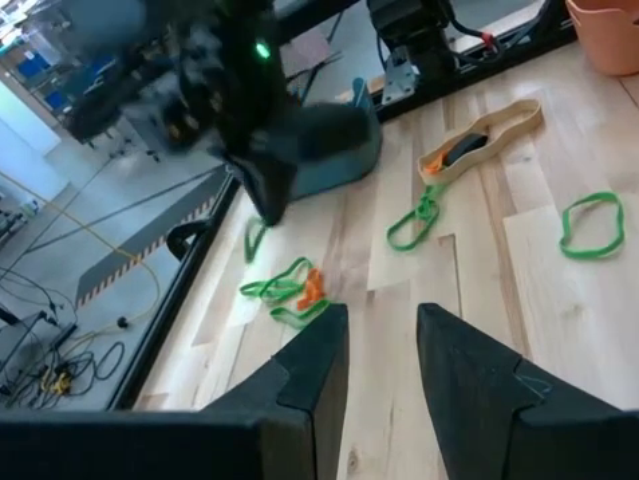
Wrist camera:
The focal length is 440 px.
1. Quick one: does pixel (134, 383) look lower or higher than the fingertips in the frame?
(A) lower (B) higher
(A) lower
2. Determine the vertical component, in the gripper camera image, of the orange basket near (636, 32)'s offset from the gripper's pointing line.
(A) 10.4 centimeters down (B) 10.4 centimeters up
(B) 10.4 centimeters up
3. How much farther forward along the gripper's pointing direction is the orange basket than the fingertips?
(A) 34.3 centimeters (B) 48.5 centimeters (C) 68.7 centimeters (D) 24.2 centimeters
(A) 34.3 centimeters
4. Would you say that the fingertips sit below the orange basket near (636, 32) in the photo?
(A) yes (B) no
(A) yes
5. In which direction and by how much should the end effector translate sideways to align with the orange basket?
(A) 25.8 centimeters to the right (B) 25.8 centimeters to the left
(A) 25.8 centimeters to the right
